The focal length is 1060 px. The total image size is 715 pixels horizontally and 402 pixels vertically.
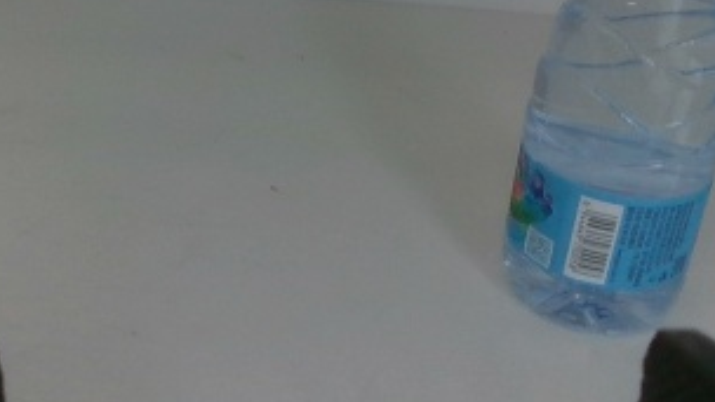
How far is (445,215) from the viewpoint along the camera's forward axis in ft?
1.505

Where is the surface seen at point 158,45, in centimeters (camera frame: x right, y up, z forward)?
(-10.7, 8.3, 56.3)

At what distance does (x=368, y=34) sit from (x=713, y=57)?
28.2cm

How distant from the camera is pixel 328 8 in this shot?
2.063 feet

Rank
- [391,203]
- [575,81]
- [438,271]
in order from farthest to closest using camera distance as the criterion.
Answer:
1. [391,203]
2. [438,271]
3. [575,81]

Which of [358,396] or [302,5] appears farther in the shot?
[302,5]

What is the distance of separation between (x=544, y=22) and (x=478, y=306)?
11.42 inches

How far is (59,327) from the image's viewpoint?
0.369 meters

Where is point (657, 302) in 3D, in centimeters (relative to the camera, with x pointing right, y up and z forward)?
(10.7, -3.5, 39.6)

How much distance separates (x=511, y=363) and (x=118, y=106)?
0.229m

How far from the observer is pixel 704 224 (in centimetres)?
47.3

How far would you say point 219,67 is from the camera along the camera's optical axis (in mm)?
550

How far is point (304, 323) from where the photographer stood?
15.26 inches

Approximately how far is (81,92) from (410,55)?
0.604ft

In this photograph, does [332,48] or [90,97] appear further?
[332,48]

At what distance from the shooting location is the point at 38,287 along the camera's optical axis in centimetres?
38.4

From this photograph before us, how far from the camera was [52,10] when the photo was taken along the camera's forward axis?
0.583 meters
